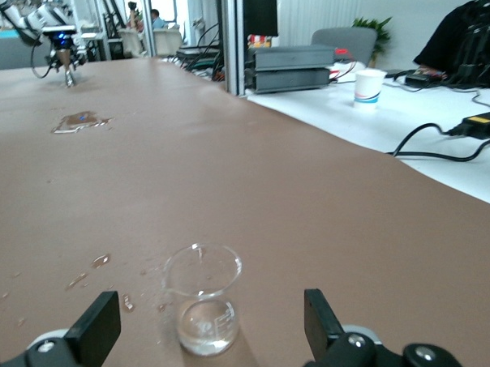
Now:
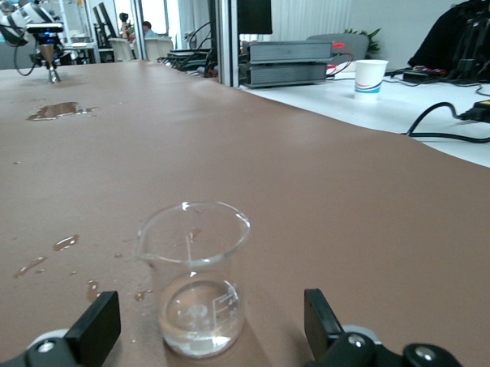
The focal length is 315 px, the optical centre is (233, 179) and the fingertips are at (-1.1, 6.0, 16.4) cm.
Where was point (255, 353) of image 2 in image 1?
[246, 353]
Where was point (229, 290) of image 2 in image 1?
[227, 311]
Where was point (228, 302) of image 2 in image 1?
[226, 319]
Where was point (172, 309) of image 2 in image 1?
[186, 319]
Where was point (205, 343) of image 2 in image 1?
[209, 347]
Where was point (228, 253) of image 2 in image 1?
[226, 289]
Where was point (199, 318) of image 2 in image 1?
[205, 330]
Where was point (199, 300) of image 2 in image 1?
[205, 317]
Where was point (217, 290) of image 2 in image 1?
[219, 308]
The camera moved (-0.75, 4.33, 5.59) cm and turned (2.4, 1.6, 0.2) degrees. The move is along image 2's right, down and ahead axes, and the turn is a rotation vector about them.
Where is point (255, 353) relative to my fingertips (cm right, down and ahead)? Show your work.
In image 1: (246, 353)
Lens distortion: small
Without the rotation = (246, 353) rotated by (-2.4, -1.6, -0.2) degrees = (238, 370)
Disparity in x = 238 - 255 = -17 px
Pixels from centre = 238 - 233 = 5 px
Depth = (focal length * move right - pixels from centre * move ahead) / disparity = (315 * (-0.75) - 5 * 5.59) / (-17) = (-236.25 - 27.95) / (-17) = -264.2 / (-17) = 15.5 cm
Right of the camera = (x - centre x) * depth / focal length = (255 - 233) * 15.5 / 315 = 1.1 cm
Down from the camera = (y - centre y) * depth / focal length = (353 - 179) * 15.5 / 315 = 8.6 cm
Offset = (right, down, depth) - fingertips = (1.1, 8.6, 15.5) - (-1.1, 6.0, 16.4) = (2.2, 2.6, -0.9) cm
Would the fingertips close on that exact spot? no
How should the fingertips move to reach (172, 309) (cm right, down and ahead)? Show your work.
In image 1: (186, 319)
Lens distortion: small
Without the rotation = (186, 319) rotated by (-2.4, -1.6, -0.2) degrees = (176, 336)
Disparity in y = 336 - 309 = 27 px
Pixels from centre = 336 - 179 = 157 px
Depth = (focal length * move down - pixels from centre * move ahead) / disparity = (315 * 4.33 - 157 * 5.59) / 27 = (1363.95 - 877.63) / 27 = 486.32 / 27 = 18.0 cm
Right of the camera = (x - centre x) * depth / focal length = (172 - 233) * 18.0 / 315 = -3.5 cm
Down from the camera = (y - centre y) * depth / focal length = (309 - 179) * 18.0 / 315 = 7.4 cm
Offset = (right, down, depth) - fingertips = (-3.5, 7.4, 18.0) - (-1.1, 6.0, 16.4) = (-2.4, 1.4, 1.6) cm
Would the fingertips close on that exact spot? maybe
